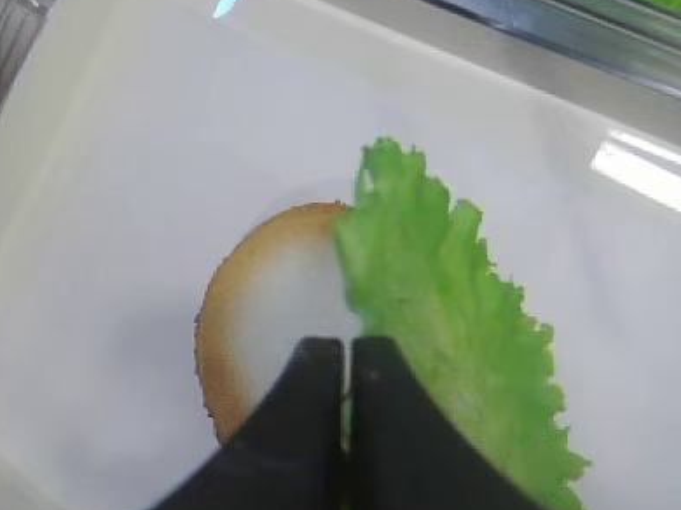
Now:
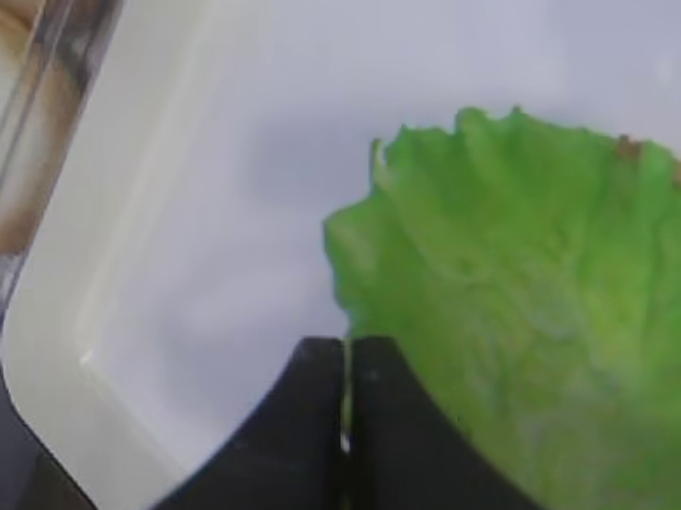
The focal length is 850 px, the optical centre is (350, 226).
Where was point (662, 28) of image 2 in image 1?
[363, 144]
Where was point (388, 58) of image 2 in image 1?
[195, 162]
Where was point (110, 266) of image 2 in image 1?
out of view
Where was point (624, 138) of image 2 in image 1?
[338, 208]
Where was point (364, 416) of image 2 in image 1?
on the gripper
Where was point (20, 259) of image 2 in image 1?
out of view
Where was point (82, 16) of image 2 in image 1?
out of view
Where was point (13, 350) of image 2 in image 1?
out of view
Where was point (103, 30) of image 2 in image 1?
out of view
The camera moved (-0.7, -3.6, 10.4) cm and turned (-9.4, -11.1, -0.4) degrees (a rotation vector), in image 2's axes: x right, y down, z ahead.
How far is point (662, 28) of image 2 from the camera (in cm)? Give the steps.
Same point in image 1: (363, 144)
Lens distortion: small
With the camera's turn undone = (363, 144) rotated by (9.4, 11.1, 0.4) degrees = (535, -4)
Shift in x = 535 - 662 = -127 px
Pixels from centre = 535 - 350 = 185 px
Depth = (focal length · move right - pixels from centre · move ahead) / shift = (850 · (-0.7) - 185 · 10.4) / (-127) = (-595 - 1924) / (-127) = -2519 / (-127) = 19.8 cm
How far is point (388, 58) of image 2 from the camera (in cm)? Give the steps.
Same point in image 1: (195, 162)
Lens distortion: small
With the camera's turn undone = (195, 162) rotated by (9.4, 11.1, 0.4) degrees = (361, 20)
Shift in y = 20 - 58 = -38 px
Pixels from centre = 20 - 226 = -206 px
Depth = (focal length · move down - pixels from centre · move ahead) / shift = (850 · (-3.6) - (-206) · 10.4) / (-38) = (-3060 - (-2142.4)) / (-38) = -917.6 / (-38) = 24.1 cm
